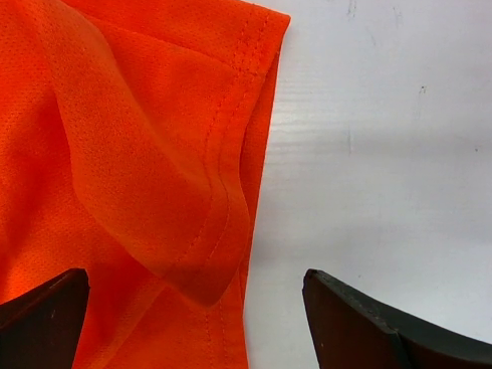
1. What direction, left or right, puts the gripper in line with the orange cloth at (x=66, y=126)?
left
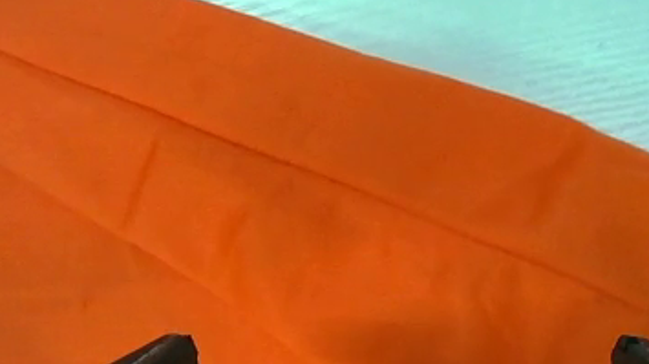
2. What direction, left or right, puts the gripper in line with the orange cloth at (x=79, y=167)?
left
